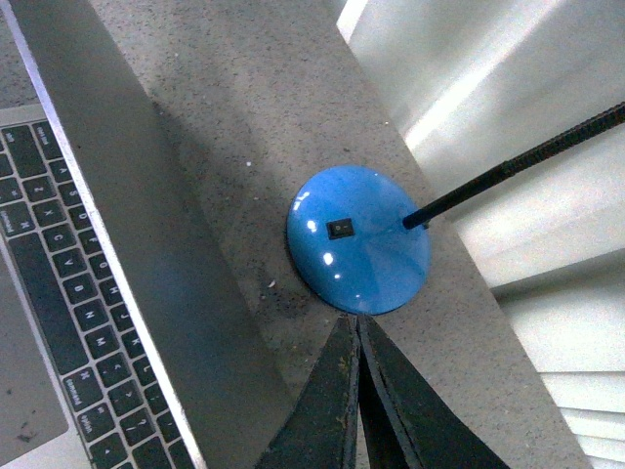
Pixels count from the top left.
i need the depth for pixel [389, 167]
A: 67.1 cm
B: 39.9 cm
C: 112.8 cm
B: 39.9 cm
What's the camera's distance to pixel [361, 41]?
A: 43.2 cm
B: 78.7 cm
A: 43.2 cm
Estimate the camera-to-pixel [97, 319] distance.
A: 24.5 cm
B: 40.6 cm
A: 24.5 cm
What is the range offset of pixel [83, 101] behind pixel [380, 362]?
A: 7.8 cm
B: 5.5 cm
B: 5.5 cm
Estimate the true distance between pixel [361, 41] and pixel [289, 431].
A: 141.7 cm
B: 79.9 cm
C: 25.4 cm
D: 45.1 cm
D: 45.1 cm
